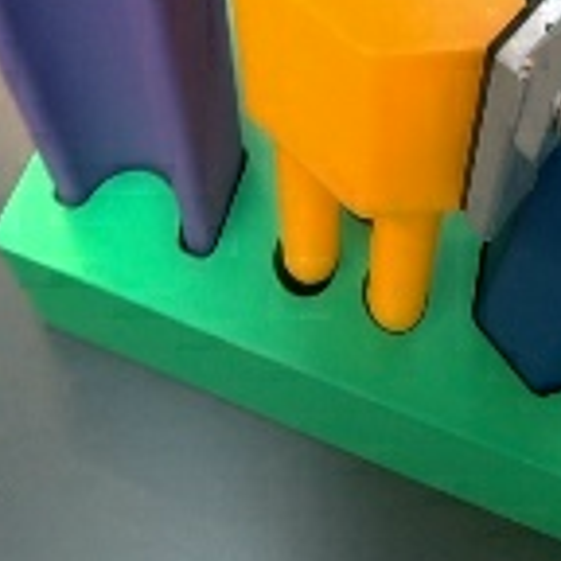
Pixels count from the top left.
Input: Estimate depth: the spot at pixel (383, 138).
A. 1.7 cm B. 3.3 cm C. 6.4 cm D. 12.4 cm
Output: D.
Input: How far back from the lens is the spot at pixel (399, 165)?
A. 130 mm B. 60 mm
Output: A.
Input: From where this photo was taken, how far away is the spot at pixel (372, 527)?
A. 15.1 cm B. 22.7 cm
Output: B.
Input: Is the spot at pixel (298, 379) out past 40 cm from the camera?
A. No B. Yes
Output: A.
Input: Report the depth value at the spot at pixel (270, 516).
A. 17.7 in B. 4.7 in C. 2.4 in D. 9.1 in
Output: D.
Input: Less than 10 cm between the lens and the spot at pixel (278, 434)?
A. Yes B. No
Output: B.
